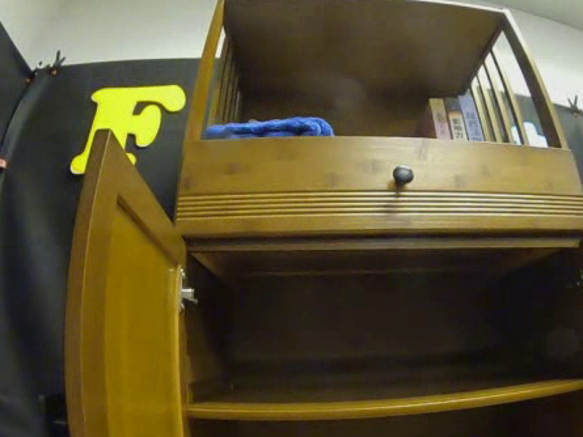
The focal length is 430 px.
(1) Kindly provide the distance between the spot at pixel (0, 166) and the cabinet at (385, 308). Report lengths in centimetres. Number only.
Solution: 106.0
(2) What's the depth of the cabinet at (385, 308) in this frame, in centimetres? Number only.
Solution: 80.2
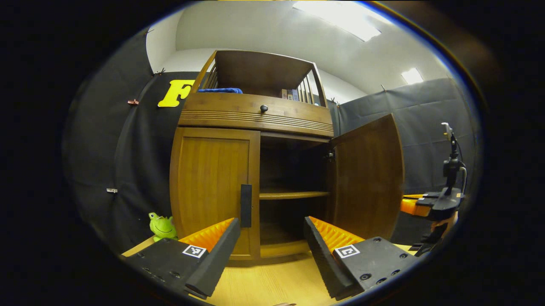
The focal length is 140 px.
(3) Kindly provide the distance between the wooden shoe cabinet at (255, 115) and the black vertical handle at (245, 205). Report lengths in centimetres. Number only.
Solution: 32.4
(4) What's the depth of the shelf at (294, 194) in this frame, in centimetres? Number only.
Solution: 43.3
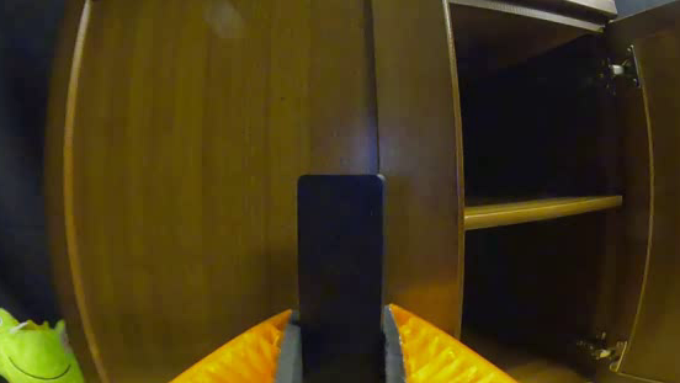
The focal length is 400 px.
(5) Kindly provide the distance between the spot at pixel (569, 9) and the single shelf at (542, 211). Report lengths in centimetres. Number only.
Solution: 25.2
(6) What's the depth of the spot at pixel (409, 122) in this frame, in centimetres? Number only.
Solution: 16.4
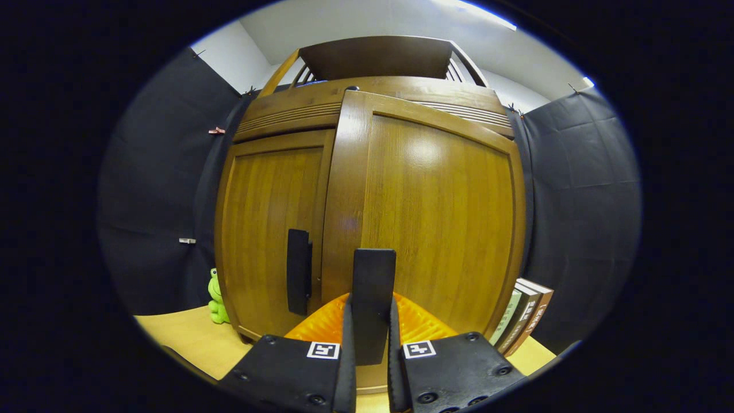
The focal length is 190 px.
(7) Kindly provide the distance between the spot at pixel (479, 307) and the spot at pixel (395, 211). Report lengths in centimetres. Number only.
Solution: 19.9
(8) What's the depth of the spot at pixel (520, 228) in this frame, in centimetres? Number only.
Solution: 19.8
